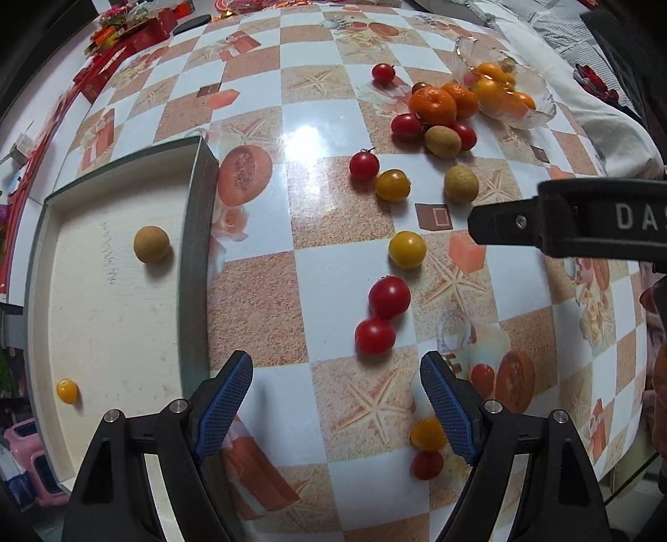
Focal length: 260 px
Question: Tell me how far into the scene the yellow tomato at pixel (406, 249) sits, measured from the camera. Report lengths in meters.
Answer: approx. 0.135 m

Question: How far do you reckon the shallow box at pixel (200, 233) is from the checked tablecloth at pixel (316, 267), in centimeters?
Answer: approx. 7.3 cm

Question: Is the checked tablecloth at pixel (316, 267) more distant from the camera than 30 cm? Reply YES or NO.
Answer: NO

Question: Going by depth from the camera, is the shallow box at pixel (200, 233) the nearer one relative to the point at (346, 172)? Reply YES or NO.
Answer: YES

